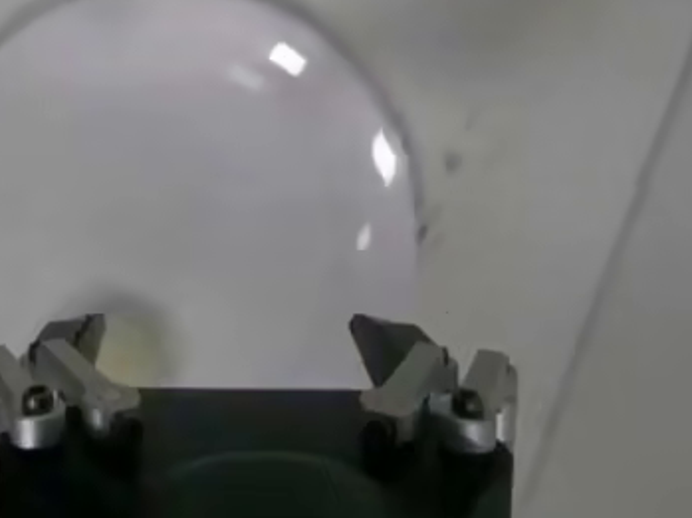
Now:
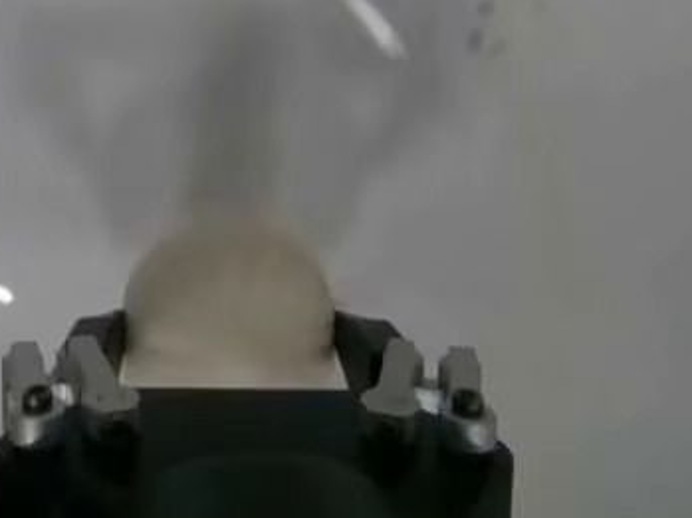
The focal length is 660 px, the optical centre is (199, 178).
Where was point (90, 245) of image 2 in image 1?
[116, 285]
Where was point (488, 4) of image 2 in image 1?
[436, 221]
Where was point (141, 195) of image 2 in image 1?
[163, 264]
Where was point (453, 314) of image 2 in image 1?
hidden
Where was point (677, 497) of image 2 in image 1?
out of view
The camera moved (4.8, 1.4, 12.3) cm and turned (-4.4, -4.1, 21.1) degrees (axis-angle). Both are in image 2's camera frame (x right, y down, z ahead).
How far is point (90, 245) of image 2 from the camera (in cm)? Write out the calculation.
Same point in image 1: (116, 285)
Lens distortion: small
With the camera's turn undone = (116, 285) rotated by (4.4, 4.1, -21.1) degrees = (197, 248)
Parallax in x = 197 − 90 = 107 px
Pixels from centre = 197 − 199 = -2 px
Depth = (focal length × move right − pixels from centre × move ahead) ÷ parallax = (660 × 4.8 − (-2) × 12.3) ÷ 107 = (3168 − (-24.6)) ÷ 107 = 3192.6 ÷ 107 = 29.8 cm
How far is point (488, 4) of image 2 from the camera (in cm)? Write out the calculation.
Same point in image 1: (436, 221)
Lens distortion: small
With the camera's turn undone = (436, 221) rotated by (4.4, 4.1, -21.1) degrees = (481, 72)
Parallax in y = 72 − 4 = 68 px
Pixels from centre = 72 − 178 = -106 px
Depth = (focal length × move down − pixels from centre × move ahead) ÷ parallax = (660 × 1.4 − (-106) × 12.3) ÷ 68 = (924 − (-1303.8)) ÷ 68 = 2227.8 ÷ 68 = 32.8 cm
